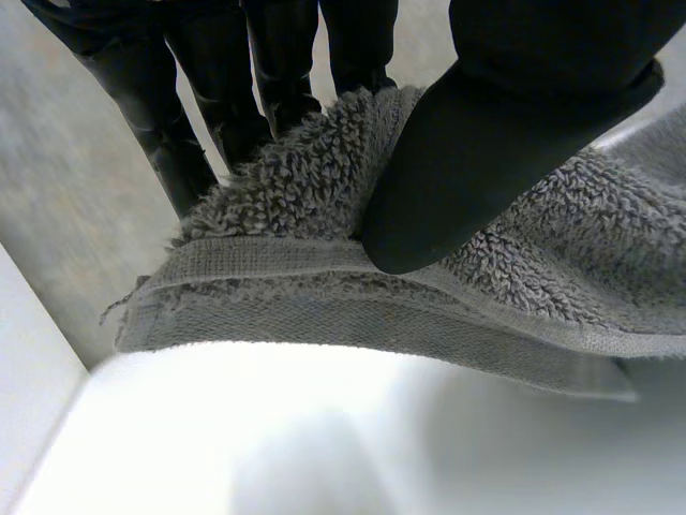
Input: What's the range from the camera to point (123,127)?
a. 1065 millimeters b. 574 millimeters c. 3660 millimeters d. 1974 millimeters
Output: b.
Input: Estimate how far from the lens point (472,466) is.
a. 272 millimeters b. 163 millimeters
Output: a.
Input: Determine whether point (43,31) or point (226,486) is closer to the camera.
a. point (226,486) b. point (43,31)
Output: a.
